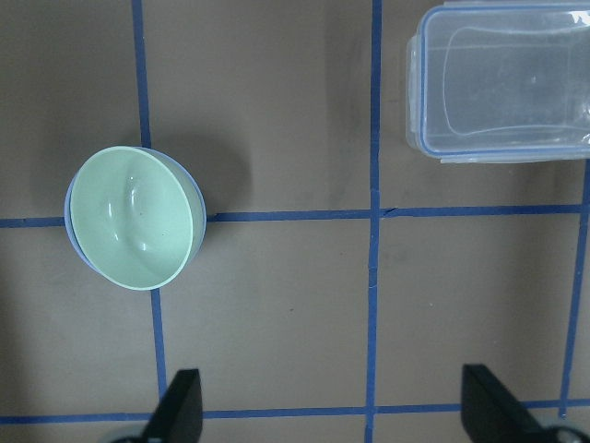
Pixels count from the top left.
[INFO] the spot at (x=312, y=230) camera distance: 47.2 centimetres
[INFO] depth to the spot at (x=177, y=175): 38.9 centimetres
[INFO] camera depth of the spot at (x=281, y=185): 46.3 centimetres
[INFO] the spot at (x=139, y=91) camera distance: 44.2 centimetres
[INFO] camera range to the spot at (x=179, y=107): 44.6 centimetres
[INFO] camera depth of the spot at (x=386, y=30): 43.6 centimetres
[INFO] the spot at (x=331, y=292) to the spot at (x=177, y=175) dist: 21.4 centimetres
